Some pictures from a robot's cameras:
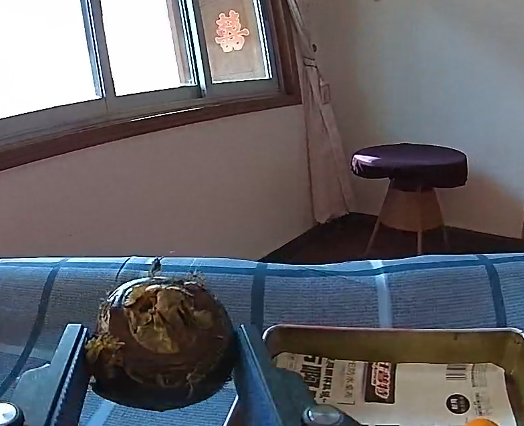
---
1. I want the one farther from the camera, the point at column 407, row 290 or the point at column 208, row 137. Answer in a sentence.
The point at column 208, row 137, it's more distant.
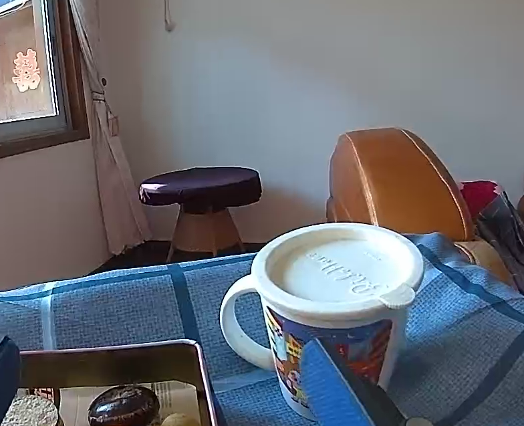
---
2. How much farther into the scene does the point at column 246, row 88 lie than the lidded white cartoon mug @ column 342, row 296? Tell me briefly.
2.11 meters.
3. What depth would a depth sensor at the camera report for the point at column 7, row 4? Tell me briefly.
Approximately 1.60 meters.
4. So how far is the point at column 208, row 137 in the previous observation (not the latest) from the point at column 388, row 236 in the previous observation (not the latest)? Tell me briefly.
Roughly 1.03 meters.
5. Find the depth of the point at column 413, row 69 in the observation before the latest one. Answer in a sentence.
The point at column 413, row 69 in the observation before the latest one sits about 2.20 meters away.
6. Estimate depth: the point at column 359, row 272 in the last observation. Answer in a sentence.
The depth is 0.23 meters.
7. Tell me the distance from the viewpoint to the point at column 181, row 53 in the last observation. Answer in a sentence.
Its depth is about 2.30 meters.
